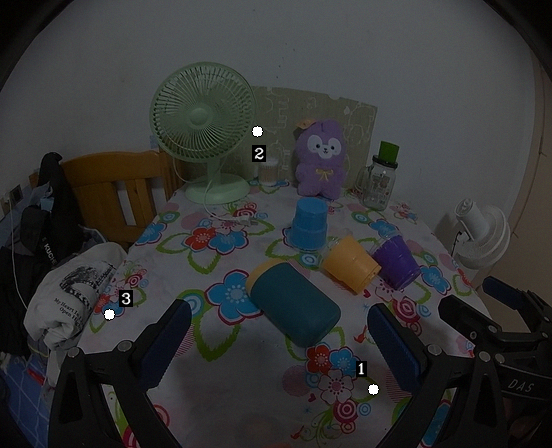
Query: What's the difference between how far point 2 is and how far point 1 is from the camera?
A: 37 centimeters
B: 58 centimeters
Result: A: 37 centimeters
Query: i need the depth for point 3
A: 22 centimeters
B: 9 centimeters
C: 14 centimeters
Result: A: 22 centimeters
